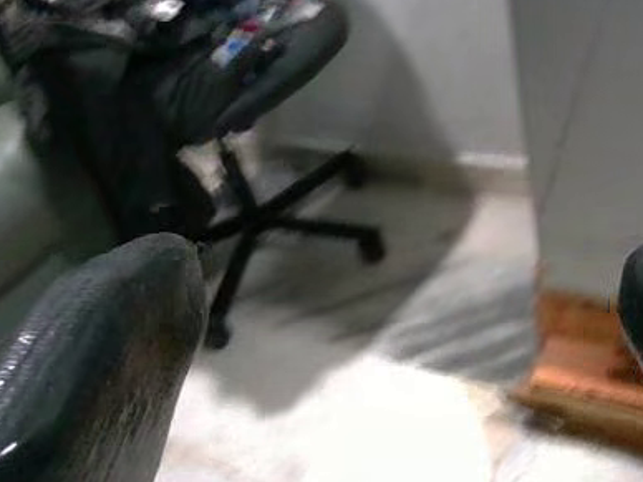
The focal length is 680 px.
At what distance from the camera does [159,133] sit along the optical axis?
1.012 meters

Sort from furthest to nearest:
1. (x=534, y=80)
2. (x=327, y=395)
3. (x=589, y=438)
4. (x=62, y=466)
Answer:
1. (x=327, y=395)
2. (x=589, y=438)
3. (x=534, y=80)
4. (x=62, y=466)

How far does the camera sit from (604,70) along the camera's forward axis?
664 millimetres

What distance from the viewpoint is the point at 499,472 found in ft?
3.035

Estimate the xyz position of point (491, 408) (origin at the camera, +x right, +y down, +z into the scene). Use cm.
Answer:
(25.7, 25.5, 100.7)

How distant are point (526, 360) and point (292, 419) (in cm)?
39.1

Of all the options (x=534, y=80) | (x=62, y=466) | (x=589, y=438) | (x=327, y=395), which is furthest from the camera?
(x=327, y=395)

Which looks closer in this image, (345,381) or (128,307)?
(128,307)

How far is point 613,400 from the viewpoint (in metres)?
0.885

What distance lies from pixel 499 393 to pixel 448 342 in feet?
0.467

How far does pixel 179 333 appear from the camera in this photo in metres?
0.092

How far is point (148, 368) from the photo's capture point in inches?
3.15

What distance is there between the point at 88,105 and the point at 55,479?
99.2 centimetres

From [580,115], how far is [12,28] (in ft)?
2.594

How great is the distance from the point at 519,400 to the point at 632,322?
0.928 meters

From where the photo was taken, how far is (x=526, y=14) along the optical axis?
2.199 feet

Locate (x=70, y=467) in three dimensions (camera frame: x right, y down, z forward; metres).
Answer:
(-0.023, 0.021, 0.064)

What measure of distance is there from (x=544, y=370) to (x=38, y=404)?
0.975 meters

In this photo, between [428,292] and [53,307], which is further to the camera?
[428,292]

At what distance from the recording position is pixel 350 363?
1.165 metres

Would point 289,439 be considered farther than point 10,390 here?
Yes

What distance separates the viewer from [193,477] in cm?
107.8

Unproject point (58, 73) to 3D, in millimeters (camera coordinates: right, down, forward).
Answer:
(-372, -237, 979)
